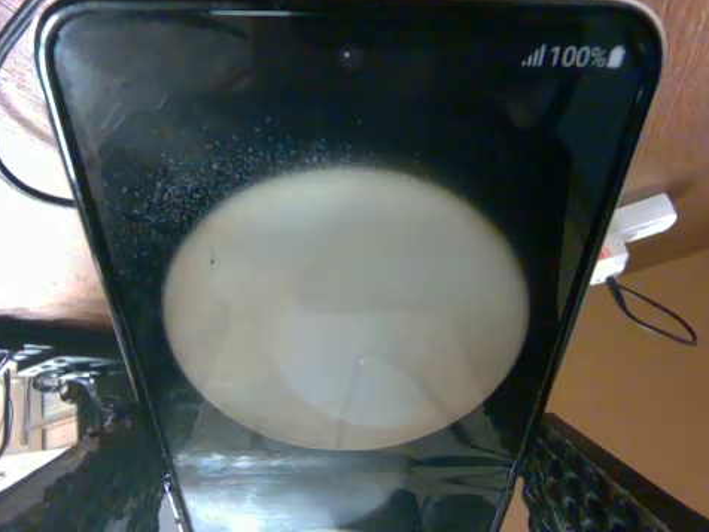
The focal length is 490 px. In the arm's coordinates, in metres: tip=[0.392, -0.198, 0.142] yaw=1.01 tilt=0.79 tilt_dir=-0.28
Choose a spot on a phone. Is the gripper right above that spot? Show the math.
Phone: at (352, 295)
Going straight down, the gripper lands at: (347, 435)
Offset right in the image: about 0.007 m
Offset up in the image: about 0.029 m
Image right, in the arm's axes = (cos(yaw), sin(yaw)) = (cos(1.01), sin(1.01)) = (0.532, 0.847)
Image up, in the arm's axes = (-sin(yaw), cos(yaw)) = (-0.847, 0.532)
Move = offset right * image right + offset up * image up = 0.007 * (0.532, 0.847) + 0.029 * (-0.847, 0.532) = (-0.021, 0.021) m
Goal = tip + move = (0.392, -0.198) + (-0.021, 0.021) = (0.371, -0.177) m
Length of the move = sqrt((-0.021)^2 + 0.021^2) = 0.030 m
Lined up (within 0.02 m)? 0.030 >= 0.02, so no
